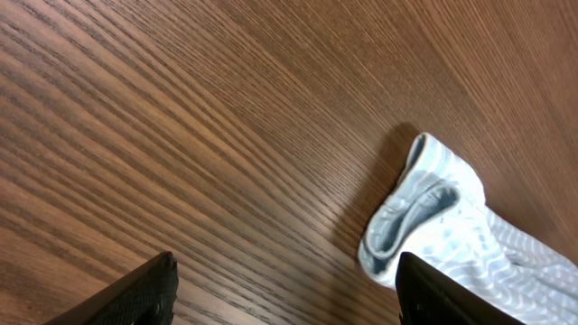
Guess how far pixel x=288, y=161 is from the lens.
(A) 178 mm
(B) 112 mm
A

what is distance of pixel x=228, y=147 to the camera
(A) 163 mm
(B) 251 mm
A

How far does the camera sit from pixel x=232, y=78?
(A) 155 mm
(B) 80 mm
A

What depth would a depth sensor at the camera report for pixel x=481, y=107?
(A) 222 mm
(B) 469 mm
A

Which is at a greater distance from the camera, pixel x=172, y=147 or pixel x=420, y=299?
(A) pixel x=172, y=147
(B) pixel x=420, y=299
A

